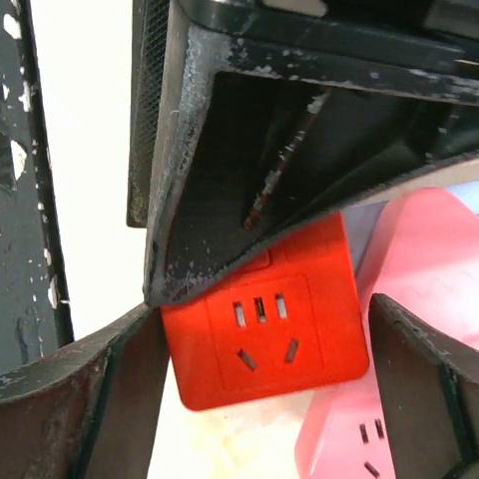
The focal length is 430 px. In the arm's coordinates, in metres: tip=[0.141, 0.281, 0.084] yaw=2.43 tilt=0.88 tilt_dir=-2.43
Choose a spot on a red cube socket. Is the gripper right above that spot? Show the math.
Red cube socket: at (264, 338)
Spot straight below the gripper: (273, 301)
Gap right in the picture ≈ -0.006 m
Gap up in the picture ≈ -0.009 m
Picture right, in the arm's axes = (cos(yaw), sin(yaw)) = (cos(2.43), sin(2.43)) = (-0.757, 0.653)
Picture up, in the arm's axes = (-sin(yaw), cos(yaw)) = (-0.653, -0.757)
Move = gap right * picture right + gap up * picture up = -0.006 * (-0.757, 0.653) + (-0.009) * (-0.653, -0.757) = (0.010, 0.003) m
New position = tip + move = (0.141, 0.281) + (0.010, 0.003) = (0.151, 0.284) m
Distance to move = sqrt(0.010^2 + 0.003^2) = 0.010 m
Lined up (within 0.02 m)? 0.010 < 0.02, so yes
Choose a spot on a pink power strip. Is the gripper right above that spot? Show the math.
Pink power strip: at (441, 263)
Spot straight below the gripper: (273, 301)
Gap right in the picture ≈ 0.068 m
Gap up in the picture ≈ 0.012 m
Picture right, in the arm's axes = (cos(yaw), sin(yaw)) = (cos(2.43), sin(2.43)) = (-0.757, 0.653)
Picture up, in the arm's axes = (-sin(yaw), cos(yaw)) = (-0.653, -0.757)
Move = gap right * picture right + gap up * picture up = 0.068 * (-0.757, 0.653) + 0.012 * (-0.653, -0.757) = (-0.059, 0.035) m
New position = tip + move = (0.141, 0.281) + (-0.059, 0.035) = (0.082, 0.316) m
Distance to move = sqrt((-0.059)^2 + 0.035^2) = 0.069 m
Lined up (within 0.02 m)? 0.069 >= 0.02, so no
